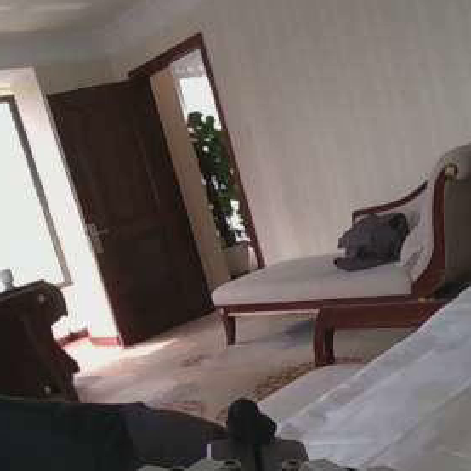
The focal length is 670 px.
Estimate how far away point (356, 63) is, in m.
3.819
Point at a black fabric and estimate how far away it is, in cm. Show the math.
Position in the image: (373, 242)
Opposite edges: (339, 244), (405, 238)
Size in the image = sqrt((405 - 339)^2 + (244 - 238)^2) = 66 px
Real size ≈ 36.5 cm
Distance from the camera = focal length * real size / size in the image = 670 * 36.5 / 66 = 370.5 cm
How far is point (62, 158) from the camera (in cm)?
499.5
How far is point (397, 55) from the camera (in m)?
3.617
